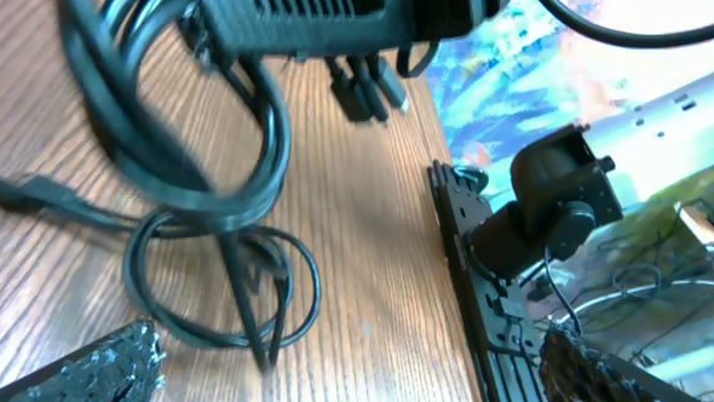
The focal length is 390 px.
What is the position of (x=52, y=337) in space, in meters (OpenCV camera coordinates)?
(-0.164, 0.073, 0.209)

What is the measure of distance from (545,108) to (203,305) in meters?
0.94

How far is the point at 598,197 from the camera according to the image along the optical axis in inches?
12.13

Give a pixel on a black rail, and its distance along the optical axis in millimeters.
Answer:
(489, 310), 365 millimeters

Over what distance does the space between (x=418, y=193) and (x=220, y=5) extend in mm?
397

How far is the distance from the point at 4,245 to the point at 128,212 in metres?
0.07

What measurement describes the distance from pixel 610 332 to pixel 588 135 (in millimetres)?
1702

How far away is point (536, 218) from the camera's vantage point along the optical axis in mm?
327

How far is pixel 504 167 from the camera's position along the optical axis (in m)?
1.11

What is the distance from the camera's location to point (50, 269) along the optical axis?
0.23 metres

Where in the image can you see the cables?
(229, 287)

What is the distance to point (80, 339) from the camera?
214mm

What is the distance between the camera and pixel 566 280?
155.0 cm

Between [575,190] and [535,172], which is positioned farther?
[535,172]

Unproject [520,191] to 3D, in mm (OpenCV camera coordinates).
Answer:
(141, -8, 340)

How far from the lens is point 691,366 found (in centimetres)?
136.4

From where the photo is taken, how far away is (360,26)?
0.13 metres

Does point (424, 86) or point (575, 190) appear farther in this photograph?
point (424, 86)

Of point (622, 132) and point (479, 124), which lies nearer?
point (622, 132)
